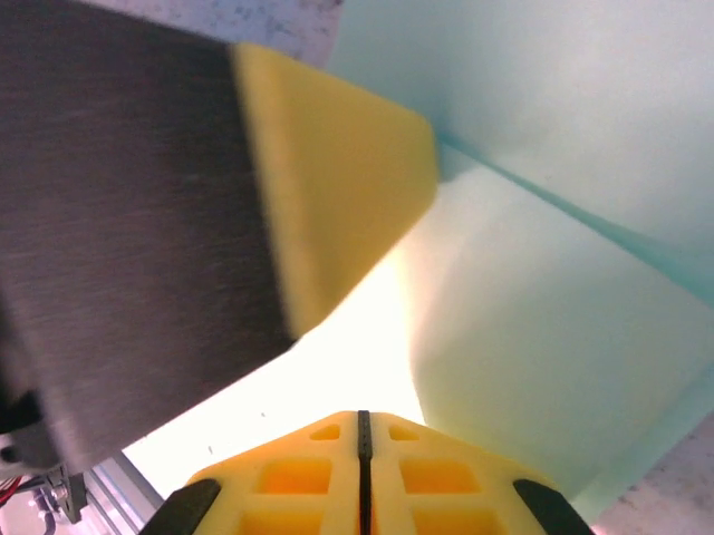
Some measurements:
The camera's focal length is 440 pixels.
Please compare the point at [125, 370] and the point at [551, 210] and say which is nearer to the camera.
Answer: Looks like the point at [125, 370].
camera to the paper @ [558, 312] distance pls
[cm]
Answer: Its depth is about 7.9 centimeters.
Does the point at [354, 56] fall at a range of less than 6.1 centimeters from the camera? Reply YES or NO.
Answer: NO
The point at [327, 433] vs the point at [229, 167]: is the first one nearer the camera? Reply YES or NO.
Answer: NO
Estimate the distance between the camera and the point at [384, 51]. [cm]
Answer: It's roughly 9.0 centimeters from the lens.
